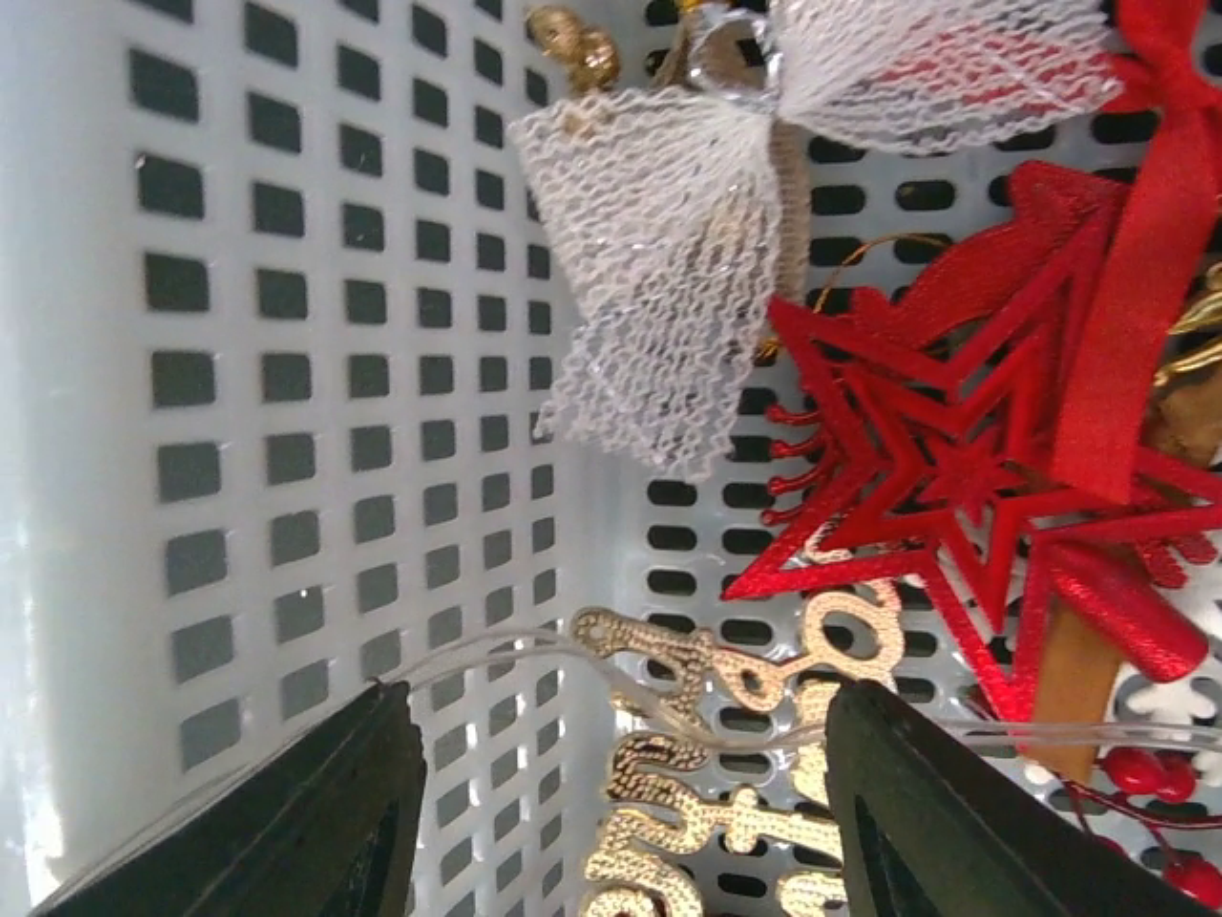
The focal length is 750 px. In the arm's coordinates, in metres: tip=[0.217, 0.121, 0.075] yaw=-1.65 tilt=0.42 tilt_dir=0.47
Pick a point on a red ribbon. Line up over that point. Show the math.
Red ribbon: at (1146, 247)
Going straight down, the gripper lands at: (674, 625)
Error right in the image ≈ 0.075 m
Error up in the image ≈ 0.064 m
Image right, in the arm's axes = (cos(yaw), sin(yaw)) = (cos(-1.65), sin(-1.65)) = (-0.079, -0.997)
Image up, in the arm's axes = (-sin(yaw), cos(yaw)) = (0.997, -0.079)
Move = error right * image right + error up * image up = 0.075 * (-0.079, -0.997) + 0.064 * (0.997, -0.079) = (0.058, -0.080) m
Goal = tip + move = (0.217, 0.121) + (0.058, -0.080) = (0.275, 0.041) m
Distance to move = sqrt(0.058^2 + (-0.080)^2) = 0.099 m
Lined up before moving (within 0.02 m)? 0.099 >= 0.02, so no
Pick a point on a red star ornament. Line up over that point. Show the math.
Red star ornament: at (938, 476)
Going straight down, the gripper lands at: (674, 625)
Error right in the image ≈ 0.045 m
Error up in the image ≈ 0.026 m
Image right, in the arm's axes = (cos(yaw), sin(yaw)) = (cos(-1.65), sin(-1.65)) = (-0.079, -0.997)
Image up, in the arm's axes = (-sin(yaw), cos(yaw)) = (0.997, -0.079)
Move = error right * image right + error up * image up = 0.045 * (-0.079, -0.997) + 0.026 * (0.997, -0.079) = (0.022, -0.047) m
Goal = tip + move = (0.217, 0.121) + (0.022, -0.047) = (0.239, 0.074) m
Distance to move = sqrt(0.022^2 + (-0.047)^2) = 0.052 m
Lined up before moving (within 0.02 m)? 0.052 >= 0.02, so no
